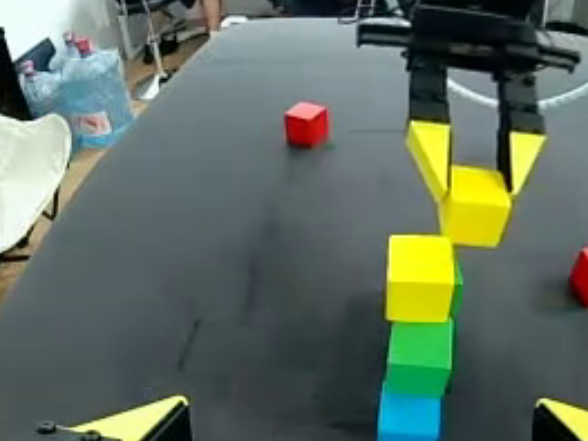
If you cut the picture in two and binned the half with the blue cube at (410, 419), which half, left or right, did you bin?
Right.
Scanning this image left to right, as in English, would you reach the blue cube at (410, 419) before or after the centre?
After.
